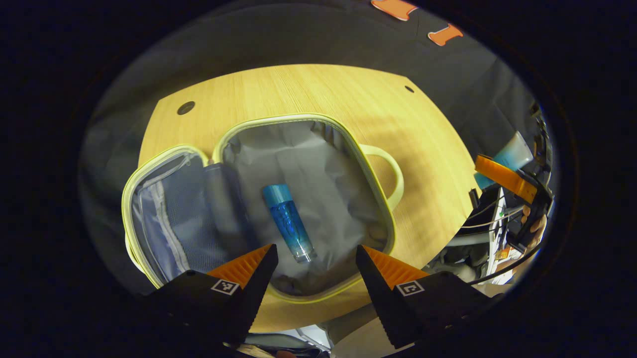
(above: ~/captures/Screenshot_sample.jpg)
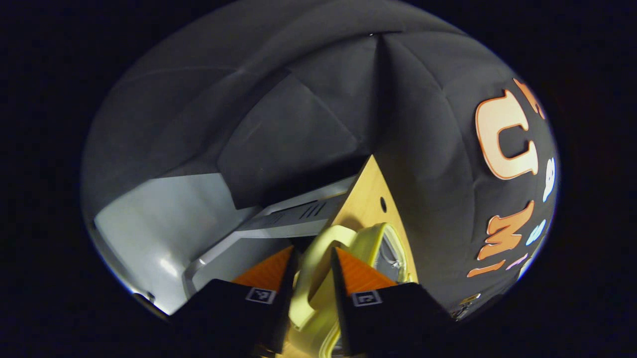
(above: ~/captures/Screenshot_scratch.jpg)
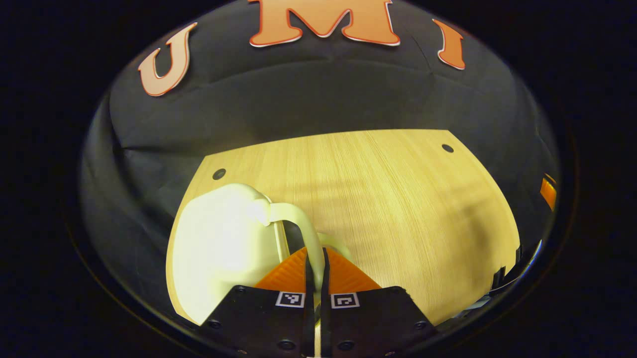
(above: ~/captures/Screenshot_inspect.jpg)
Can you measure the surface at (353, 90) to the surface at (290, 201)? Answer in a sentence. distance from the surface at (353, 90) to the surface at (290, 201) is roughly 41.8 cm
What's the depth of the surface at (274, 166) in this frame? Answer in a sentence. The surface at (274, 166) sits 50.7 cm from the camera.
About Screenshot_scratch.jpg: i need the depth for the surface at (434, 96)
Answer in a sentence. The camera is separated from the surface at (434, 96) by 31.6 cm.
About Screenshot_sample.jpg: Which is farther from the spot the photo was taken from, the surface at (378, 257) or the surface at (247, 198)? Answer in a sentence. Between the surface at (247, 198) and the surface at (378, 257), the one that lies farther from the camera is the surface at (247, 198).
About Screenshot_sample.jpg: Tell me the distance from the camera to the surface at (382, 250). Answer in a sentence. The camera is separated from the surface at (382, 250) by 21.4 cm.
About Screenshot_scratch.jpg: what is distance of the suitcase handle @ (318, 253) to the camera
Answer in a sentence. The suitcase handle @ (318, 253) lies at roughly 13.8 cm from the camera.
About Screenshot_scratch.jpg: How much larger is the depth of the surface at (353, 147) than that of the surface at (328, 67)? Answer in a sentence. The surface at (353, 147) is farther from the camera than the surface at (328, 67) by 21.4 cm.
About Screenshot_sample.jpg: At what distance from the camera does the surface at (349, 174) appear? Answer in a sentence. From the lens, the surface at (349, 174) is about 26.4 cm away.
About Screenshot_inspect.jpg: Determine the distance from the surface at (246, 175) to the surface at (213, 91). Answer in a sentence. The actual distance between the surface at (246, 175) and the surface at (213, 91) is close to 34.8 cm.
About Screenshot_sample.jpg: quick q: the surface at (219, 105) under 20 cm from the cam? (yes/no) no
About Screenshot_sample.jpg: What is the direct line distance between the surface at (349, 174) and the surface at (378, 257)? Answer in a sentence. The 3D distance between the surface at (349, 174) and the surface at (378, 257) comes to 17.1 cm.
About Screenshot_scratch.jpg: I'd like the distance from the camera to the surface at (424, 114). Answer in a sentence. The picture puts the surface at (424, 114) at a depth of 37.0 cm.
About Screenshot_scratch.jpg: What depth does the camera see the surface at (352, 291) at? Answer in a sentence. The surface at (352, 291) is at a depth of 6.7 cm.
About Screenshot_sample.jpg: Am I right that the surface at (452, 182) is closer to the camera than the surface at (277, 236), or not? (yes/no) no
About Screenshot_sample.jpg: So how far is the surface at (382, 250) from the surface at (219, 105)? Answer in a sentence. The surface at (382, 250) and the surface at (219, 105) sit about 52.4 cm from each other.
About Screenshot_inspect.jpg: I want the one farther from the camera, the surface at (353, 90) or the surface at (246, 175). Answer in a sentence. Of the surface at (353, 90) and the surface at (246, 175), the more remote from the camera is the surface at (246, 175).
